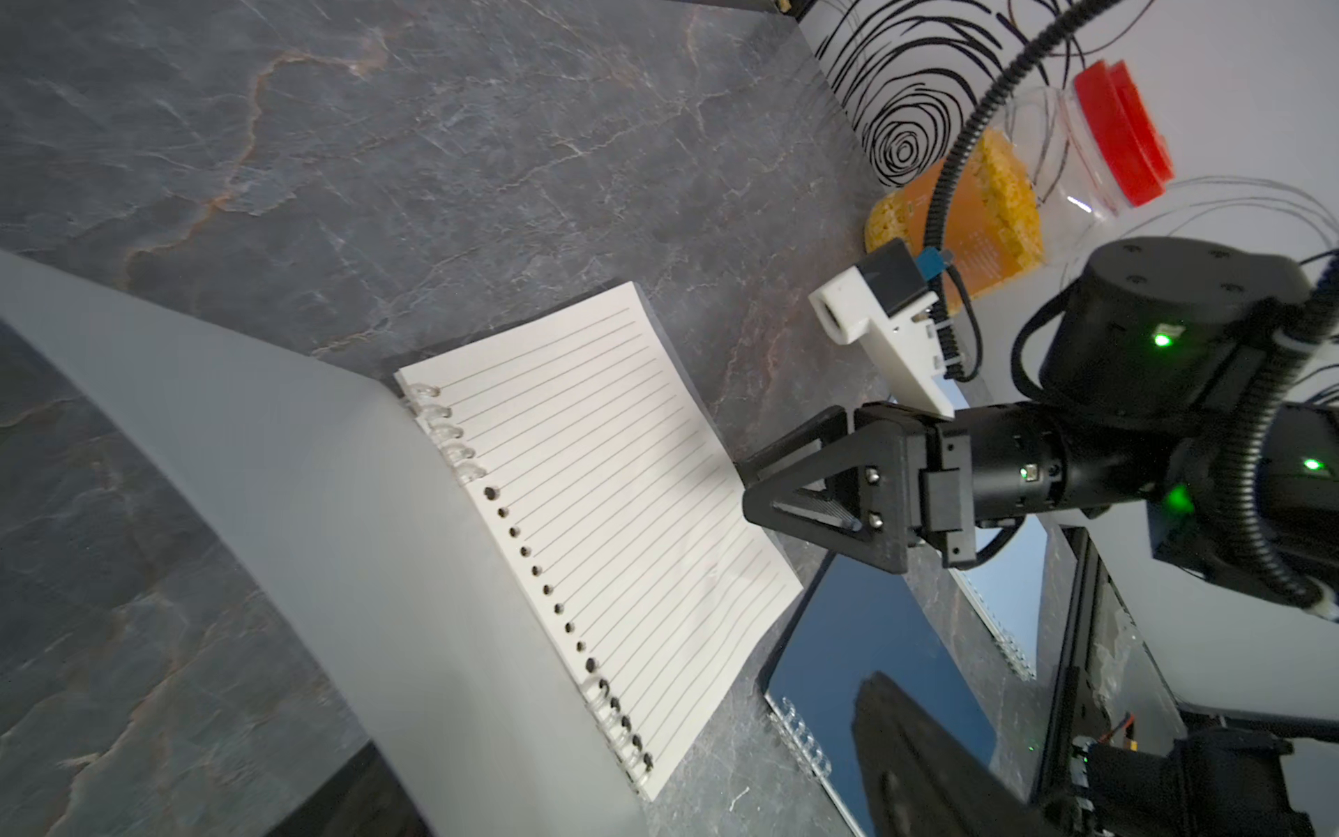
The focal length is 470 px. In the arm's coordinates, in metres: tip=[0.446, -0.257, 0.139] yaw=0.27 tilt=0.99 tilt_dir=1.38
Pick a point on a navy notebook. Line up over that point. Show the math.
Navy notebook: at (862, 629)
Going straight down, the gripper lands at: (501, 656)
Error right in the image ~ 0.244 m
Error up in the image ~ 0.007 m
Image right, in the arm's axes = (cos(yaw), sin(yaw)) = (cos(0.27), sin(0.27)) = (0.964, 0.267)
Image up, in the arm's axes = (-sin(yaw), cos(yaw)) = (-0.267, 0.964)
Move = error right * image right + error up * image up = 0.244 * (0.964, 0.267) + 0.007 * (-0.267, 0.964) = (0.233, 0.072) m
Target = tip + move = (0.446, -0.257) + (0.233, 0.072) = (0.679, -0.185) m
Distance to move = sqrt(0.233**2 + 0.072**2) = 0.244 m
Lined up already (within 0.02 m)? 0.244 >= 0.02, so no
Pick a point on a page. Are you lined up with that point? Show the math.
Page: at (579, 440)
Going straight down, the gripper lands at: (501, 656)
Error right in the image ~ 0.030 m
Error up in the image ~ 0.094 m
Image right, in the arm's axes = (cos(yaw), sin(yaw)) = (cos(0.27), sin(0.27)) = (0.964, 0.267)
Image up, in the arm's axes = (-sin(yaw), cos(yaw)) = (-0.267, 0.964)
Move = error right * image right + error up * image up = 0.030 * (0.964, 0.267) + 0.094 * (-0.267, 0.964) = (0.004, 0.099) m
Target = tip + move = (0.446, -0.257) + (0.004, 0.099) = (0.450, -0.158) m
Distance to move = sqrt(0.004**2 + 0.099**2) = 0.099 m
Lined up (within 0.02 m)? 0.099 >= 0.02, so no
